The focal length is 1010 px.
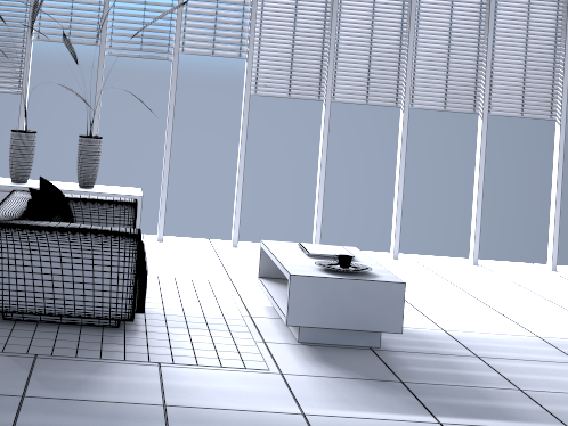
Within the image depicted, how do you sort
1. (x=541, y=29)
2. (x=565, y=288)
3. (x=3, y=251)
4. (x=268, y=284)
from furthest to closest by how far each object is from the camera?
(x=541, y=29) → (x=565, y=288) → (x=268, y=284) → (x=3, y=251)

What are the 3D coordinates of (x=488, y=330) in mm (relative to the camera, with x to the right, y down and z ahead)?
(1271, 712, 6698)

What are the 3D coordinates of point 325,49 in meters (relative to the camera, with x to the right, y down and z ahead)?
(0.38, -1.46, 9.04)

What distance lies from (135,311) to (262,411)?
50.7 inches

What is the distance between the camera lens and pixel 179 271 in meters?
7.60

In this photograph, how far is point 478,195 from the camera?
9292mm

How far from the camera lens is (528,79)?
369 inches

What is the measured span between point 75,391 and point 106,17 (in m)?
4.75

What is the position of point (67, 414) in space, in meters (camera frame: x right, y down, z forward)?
(-0.89, 0.81, 4.26)

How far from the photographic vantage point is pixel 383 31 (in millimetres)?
9113

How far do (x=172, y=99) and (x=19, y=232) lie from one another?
3513 millimetres

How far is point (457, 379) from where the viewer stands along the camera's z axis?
546cm

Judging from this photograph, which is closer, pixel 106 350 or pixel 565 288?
pixel 106 350

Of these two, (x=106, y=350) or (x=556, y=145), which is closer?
(x=106, y=350)

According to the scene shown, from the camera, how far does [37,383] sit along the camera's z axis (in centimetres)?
460

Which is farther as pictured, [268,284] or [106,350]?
[268,284]

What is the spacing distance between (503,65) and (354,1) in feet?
4.90

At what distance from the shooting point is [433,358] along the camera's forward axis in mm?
5847

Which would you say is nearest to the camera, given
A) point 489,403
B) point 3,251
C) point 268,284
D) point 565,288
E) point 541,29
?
point 489,403

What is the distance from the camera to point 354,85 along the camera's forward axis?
9.13 metres

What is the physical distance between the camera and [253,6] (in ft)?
28.7

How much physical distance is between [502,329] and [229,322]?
1.81 m

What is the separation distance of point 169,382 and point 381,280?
4.89 feet
